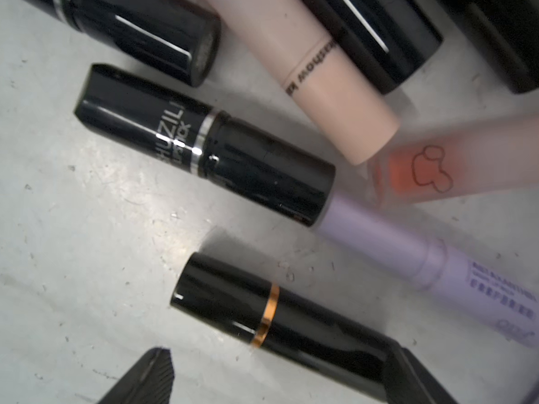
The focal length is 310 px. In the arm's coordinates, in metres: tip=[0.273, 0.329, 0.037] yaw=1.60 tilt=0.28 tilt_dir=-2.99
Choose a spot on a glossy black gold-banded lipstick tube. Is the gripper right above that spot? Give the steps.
Glossy black gold-banded lipstick tube: pixel (260, 304)
Where the gripper would land: (280, 355)
Error right in the image ≈ -0.007 m
Error up in the image ≈ 0.016 m
Image right, in the arm's axes = (cos(yaw), sin(yaw)) = (cos(1.60), sin(1.60)) = (-0.029, 1.000)
Image up, in the arm's axes = (-sin(yaw), cos(yaw)) = (-1.000, -0.029)
Move = error right * image right + error up * image up = -0.007 * (-0.029, 1.000) + 0.016 * (-1.000, -0.029) = (-0.016, -0.007) m
Target = tip + move = (0.273, 0.329) + (-0.016, -0.007) = (0.257, 0.322) m
Length of the move = sqrt((-0.016)^2 + (-0.007)^2) = 0.017 m
Lined up (within 0.02 m)? 0.017 < 0.02, so yes
